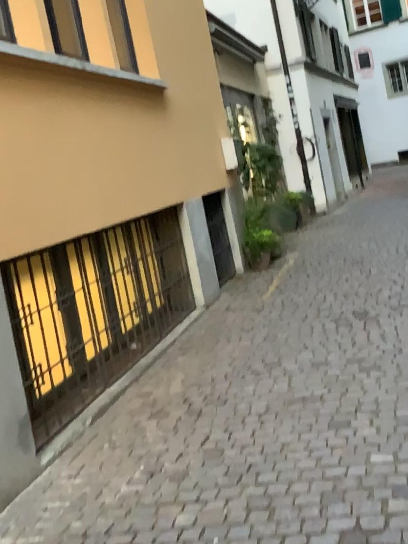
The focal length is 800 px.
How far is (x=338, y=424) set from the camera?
3661 millimetres

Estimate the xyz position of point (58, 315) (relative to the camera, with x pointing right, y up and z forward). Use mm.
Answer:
(-813, -240, 4612)

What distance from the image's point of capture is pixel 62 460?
12.7 ft

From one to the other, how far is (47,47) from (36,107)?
47cm

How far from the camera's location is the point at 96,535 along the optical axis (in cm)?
306

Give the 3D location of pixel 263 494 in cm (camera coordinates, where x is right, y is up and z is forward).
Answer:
(23, -83, 310)

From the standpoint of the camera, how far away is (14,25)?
175 inches

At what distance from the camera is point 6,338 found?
378 cm

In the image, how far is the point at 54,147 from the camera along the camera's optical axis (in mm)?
4559

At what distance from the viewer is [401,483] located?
9.76 feet

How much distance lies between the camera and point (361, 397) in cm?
393

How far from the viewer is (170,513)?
10.2 ft

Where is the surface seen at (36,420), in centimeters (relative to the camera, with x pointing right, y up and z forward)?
(-80, -70, 400)
